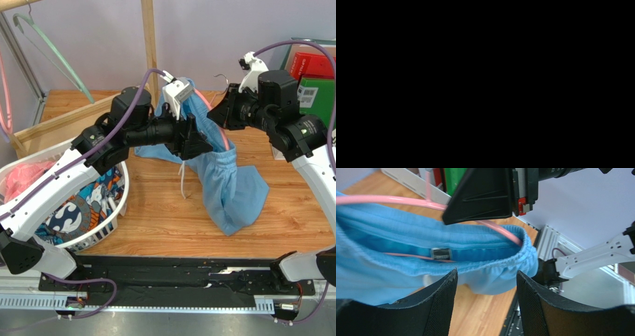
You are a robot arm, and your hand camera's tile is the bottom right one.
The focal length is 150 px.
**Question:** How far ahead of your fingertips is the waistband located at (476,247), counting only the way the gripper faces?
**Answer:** 66 millimeters

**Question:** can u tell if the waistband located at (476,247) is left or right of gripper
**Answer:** Left

